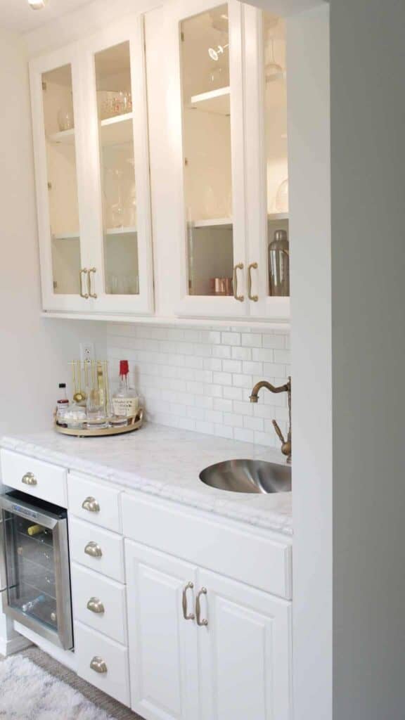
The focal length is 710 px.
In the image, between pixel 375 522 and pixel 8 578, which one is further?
pixel 8 578

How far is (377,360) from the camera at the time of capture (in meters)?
1.78

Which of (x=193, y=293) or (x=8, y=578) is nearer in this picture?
(x=193, y=293)

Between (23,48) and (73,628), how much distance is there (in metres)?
2.31

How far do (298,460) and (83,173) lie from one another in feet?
5.20

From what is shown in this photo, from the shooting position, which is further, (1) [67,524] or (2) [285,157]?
(1) [67,524]

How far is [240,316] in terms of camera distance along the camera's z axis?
221 cm

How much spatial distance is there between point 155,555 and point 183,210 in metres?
1.13

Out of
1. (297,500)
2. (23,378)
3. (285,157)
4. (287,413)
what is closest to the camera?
(297,500)

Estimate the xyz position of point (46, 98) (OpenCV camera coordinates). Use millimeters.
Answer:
(-635, -1059, 2869)

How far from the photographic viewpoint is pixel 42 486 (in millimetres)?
2676

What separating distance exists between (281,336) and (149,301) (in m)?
0.49

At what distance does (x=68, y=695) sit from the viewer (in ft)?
8.58

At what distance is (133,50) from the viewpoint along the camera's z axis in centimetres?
246

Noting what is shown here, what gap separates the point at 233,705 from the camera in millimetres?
2020

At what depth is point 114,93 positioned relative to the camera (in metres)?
2.59

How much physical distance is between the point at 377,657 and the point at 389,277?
1.00 m

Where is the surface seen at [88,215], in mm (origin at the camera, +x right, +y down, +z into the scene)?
(-445, -563, 2754)

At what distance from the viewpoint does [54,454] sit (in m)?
2.63

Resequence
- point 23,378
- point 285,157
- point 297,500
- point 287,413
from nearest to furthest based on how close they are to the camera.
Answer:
point 297,500
point 285,157
point 287,413
point 23,378

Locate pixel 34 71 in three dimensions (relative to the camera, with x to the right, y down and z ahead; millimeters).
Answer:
(-679, -1169, 2865)

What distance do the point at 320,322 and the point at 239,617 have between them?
2.91 feet

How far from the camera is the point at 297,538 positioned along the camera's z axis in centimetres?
175
